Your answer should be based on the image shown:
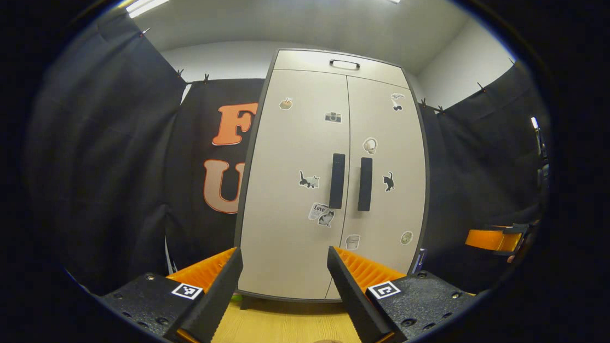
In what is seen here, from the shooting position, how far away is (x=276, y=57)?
53.7cm

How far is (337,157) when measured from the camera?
1.379ft

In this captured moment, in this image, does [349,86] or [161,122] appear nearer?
[349,86]

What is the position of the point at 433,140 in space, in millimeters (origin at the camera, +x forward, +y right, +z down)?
(981, 920, -230)

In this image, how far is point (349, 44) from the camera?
1.333 metres

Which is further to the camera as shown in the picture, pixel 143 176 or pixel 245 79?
pixel 245 79

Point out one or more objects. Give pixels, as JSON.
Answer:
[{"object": "light wooden tabletop", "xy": [276, 331]}]

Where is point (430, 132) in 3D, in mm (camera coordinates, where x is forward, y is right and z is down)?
(991, 906, -297)

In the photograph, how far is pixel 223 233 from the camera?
2.902ft

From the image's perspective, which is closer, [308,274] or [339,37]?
[308,274]

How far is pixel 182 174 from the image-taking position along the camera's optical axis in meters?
0.830

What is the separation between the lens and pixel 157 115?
661 mm

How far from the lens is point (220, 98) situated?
0.964m

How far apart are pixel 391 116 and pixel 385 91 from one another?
123 millimetres

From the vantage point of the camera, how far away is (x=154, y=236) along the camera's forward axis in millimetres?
621

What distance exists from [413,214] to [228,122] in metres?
1.045

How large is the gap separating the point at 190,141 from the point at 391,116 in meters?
1.041

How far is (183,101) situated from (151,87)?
13.99 inches
